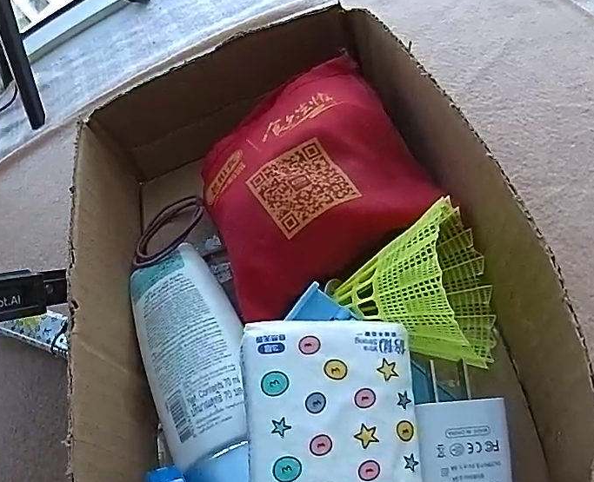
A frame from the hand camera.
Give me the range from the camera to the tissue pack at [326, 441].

14.8 cm

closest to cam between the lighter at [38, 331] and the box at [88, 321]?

the box

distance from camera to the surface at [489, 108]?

29.6 cm

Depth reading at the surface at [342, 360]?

16.1 cm

